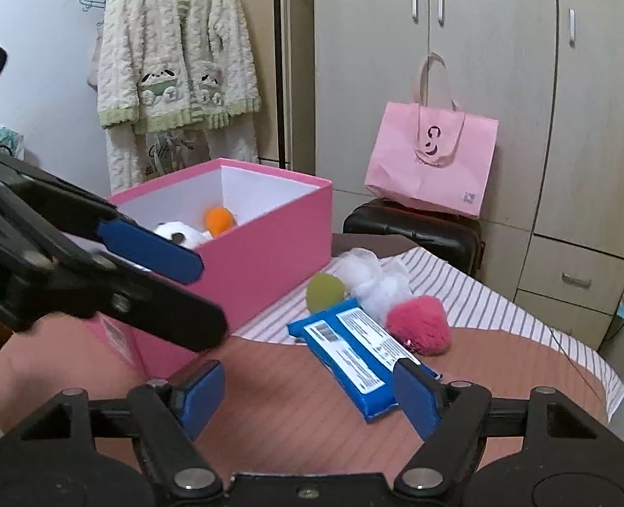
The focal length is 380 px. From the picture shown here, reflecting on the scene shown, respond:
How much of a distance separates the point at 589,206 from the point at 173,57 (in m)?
1.28

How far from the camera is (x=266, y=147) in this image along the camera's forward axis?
1.45m

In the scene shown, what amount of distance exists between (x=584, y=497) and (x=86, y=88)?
1.85 m

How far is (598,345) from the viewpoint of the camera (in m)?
0.97

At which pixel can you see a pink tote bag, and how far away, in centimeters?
(432, 163), 92.4 centimeters

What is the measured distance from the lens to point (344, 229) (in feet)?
3.39

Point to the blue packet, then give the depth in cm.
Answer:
(357, 355), 32.9 cm

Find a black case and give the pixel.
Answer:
(411, 228)

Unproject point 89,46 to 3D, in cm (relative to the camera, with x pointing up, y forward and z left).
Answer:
(92.7, 130.5, 95.7)

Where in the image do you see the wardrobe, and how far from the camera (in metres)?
(499,44), 0.814 metres

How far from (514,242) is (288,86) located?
91.3 cm

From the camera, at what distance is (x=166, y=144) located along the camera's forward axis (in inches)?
64.57

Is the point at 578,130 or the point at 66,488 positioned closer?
the point at 66,488

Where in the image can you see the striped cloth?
(484, 293)

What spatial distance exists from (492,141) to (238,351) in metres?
0.80

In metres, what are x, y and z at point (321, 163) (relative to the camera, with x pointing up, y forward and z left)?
(0.292, 1.227, -0.030)

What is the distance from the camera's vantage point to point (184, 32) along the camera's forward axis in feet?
3.44

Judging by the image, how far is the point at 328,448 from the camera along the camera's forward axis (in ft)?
0.86

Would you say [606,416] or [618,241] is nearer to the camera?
[606,416]

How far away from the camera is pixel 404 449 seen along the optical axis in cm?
25.7

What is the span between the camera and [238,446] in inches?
10.24

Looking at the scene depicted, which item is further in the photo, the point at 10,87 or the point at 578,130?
the point at 10,87
